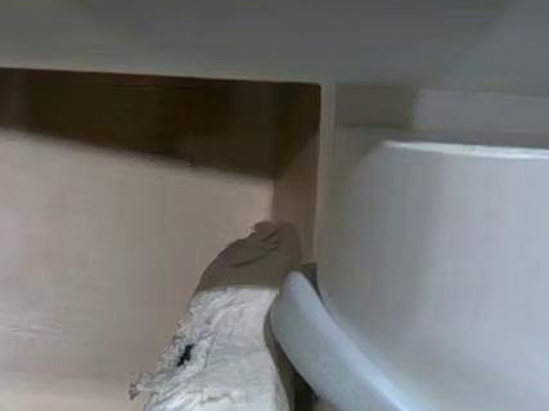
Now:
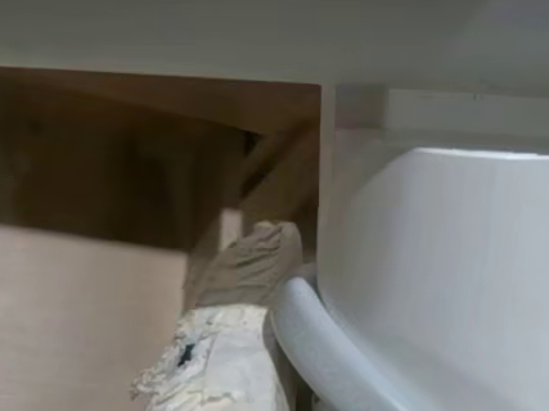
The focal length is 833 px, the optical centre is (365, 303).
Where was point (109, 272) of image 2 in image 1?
[185, 202]
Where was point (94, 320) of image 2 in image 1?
[167, 256]
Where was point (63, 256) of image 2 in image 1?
[132, 181]
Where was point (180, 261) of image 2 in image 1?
[263, 189]
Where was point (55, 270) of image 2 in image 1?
[123, 197]
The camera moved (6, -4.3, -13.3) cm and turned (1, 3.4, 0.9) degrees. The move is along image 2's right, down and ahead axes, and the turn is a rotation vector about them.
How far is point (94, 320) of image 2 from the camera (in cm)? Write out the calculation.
Same point in image 1: (167, 256)
Lens distortion: small
With the camera's turn undone = (167, 256) rotated by (-1, -3.4, -0.9) degrees = (114, 273)
Parallax in y = 273 - 320 = -47 px
Pixels from centre = 273 - 303 = -30 px
Depth = (focal length · move down - pixels from centre · move ahead) / parallax = (833 · (-4.3) - (-30) · (-13.3)) / (-47) = (-3581.9 - 399) / (-47) = -3980.9 / (-47) = 84.7 cm
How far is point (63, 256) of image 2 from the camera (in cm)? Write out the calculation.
Same point in image 1: (132, 181)
Lens distortion: small
With the camera's turn undone = (132, 181) rotated by (-1, -3.4, -0.9) degrees = (77, 198)
Parallax in y = 198 - 256 = -58 px
Pixels from centre = 198 - 303 = -105 px
Depth = (focal length · move down - pixels from centre · move ahead) / parallax = (833 · (-4.3) - (-105) · (-13.3)) / (-58) = (-3581.9 - 1396.5) / (-58) = -4978.4 / (-58) = 85.8 cm
